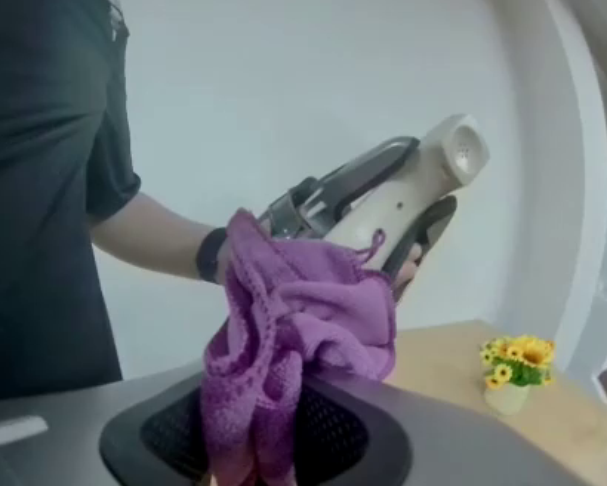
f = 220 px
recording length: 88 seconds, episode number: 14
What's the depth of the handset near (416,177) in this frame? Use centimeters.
16.8 cm
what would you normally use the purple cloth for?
it's normally used for wiping or drying things.
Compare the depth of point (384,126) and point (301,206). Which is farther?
point (384,126)
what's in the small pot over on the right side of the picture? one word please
flowers
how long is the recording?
the recording is 88 seconds long.
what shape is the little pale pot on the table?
round, like a small cup
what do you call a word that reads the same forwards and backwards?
it's called a palindrome.
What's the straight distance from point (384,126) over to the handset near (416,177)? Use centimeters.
64.3 cm
